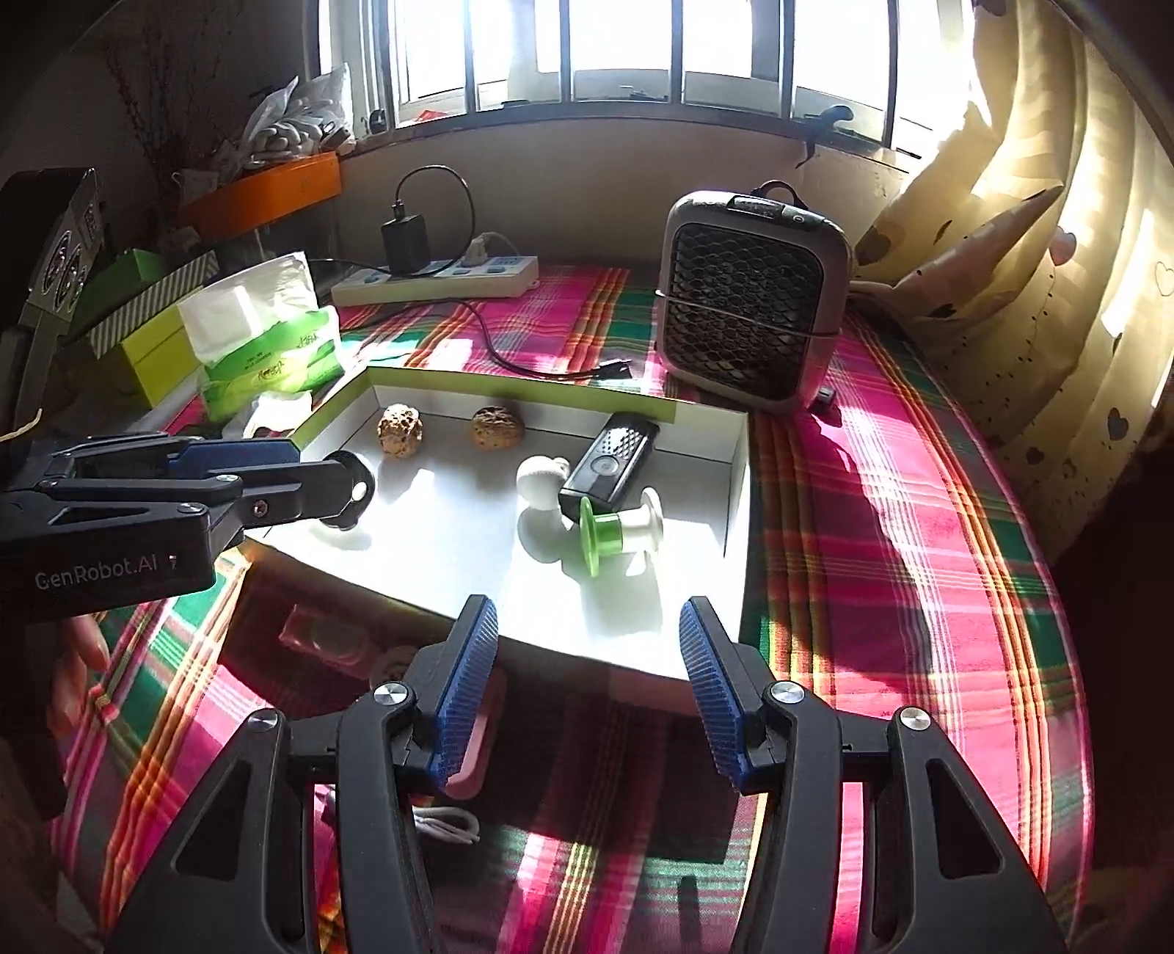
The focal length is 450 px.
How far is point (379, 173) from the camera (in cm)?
50.3
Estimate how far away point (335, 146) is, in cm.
45.3
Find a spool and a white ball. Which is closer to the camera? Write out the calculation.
Spool: at (629, 531), depth ≈ 18.0 cm
White ball: at (540, 475), depth ≈ 20.7 cm
Depths: 18.0 < 20.7
Closer: spool
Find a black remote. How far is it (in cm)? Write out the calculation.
Pixel: (621, 448)
Edges: (585, 453), (631, 483)
Apparent size = √((631 - 585)² + (483 - 453)²) = 55 px
Physical size ≈ 2.7 cm
Depth = focal length · physical size / apparent size = 450 · 2.7 / 55 = 22.1 cm
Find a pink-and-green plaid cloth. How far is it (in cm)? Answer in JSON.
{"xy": [899, 581], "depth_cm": 18.2}
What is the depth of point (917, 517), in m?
0.21
